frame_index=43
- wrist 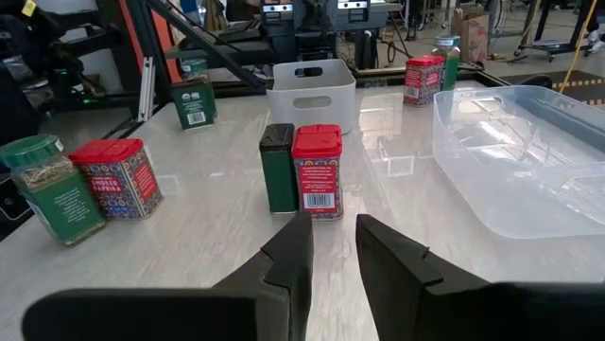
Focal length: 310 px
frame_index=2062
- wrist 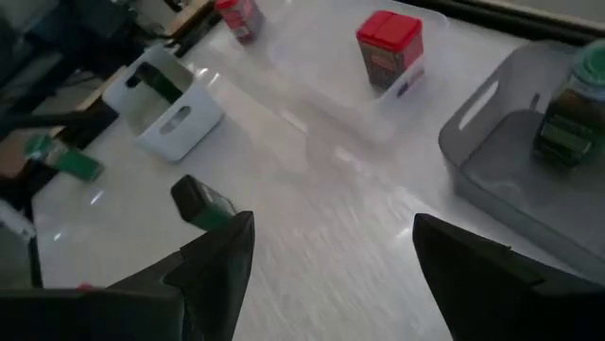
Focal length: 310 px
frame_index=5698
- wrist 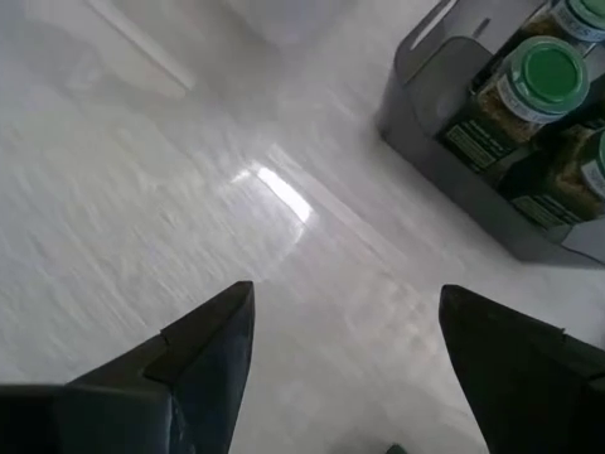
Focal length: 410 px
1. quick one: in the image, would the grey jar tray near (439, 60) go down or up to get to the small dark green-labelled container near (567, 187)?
down
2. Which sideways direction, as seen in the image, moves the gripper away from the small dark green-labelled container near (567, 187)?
left
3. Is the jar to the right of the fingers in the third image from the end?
no
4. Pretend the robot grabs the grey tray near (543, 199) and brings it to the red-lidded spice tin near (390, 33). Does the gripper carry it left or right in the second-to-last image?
left
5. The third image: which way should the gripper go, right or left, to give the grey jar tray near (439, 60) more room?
left
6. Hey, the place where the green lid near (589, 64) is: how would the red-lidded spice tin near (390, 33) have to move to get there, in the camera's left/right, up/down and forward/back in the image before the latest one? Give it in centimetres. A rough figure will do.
right: 10 / down: 8 / back: 12
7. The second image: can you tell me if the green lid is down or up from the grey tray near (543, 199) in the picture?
up
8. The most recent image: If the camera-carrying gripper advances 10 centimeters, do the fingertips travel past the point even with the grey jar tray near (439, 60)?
no
